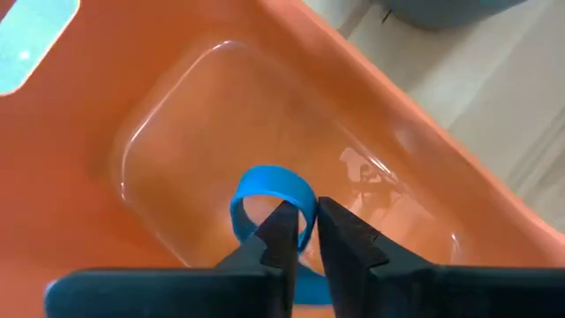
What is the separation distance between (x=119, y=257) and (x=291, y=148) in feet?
0.419

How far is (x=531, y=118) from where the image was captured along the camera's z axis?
0.582 ft

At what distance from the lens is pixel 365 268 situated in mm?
61

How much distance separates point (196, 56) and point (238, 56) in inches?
1.13

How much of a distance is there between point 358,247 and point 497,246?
0.448ft

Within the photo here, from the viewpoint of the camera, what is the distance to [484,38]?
0.583ft

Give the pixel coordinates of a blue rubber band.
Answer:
[269, 196]

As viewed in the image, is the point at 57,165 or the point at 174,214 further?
the point at 174,214

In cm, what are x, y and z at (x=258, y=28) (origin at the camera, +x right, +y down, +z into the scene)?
(-1.6, -8.0, 17.2)

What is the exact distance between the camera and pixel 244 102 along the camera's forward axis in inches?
7.61

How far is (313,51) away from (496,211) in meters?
0.113

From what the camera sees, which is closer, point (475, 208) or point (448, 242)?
point (475, 208)

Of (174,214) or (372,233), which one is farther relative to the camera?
(174,214)

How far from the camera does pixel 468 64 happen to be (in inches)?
7.07

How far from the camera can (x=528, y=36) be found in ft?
0.574

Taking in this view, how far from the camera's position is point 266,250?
6.5 centimetres

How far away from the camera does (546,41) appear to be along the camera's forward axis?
17.4cm

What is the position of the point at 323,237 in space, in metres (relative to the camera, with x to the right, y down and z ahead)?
(0.013, 0.025, 0.093)
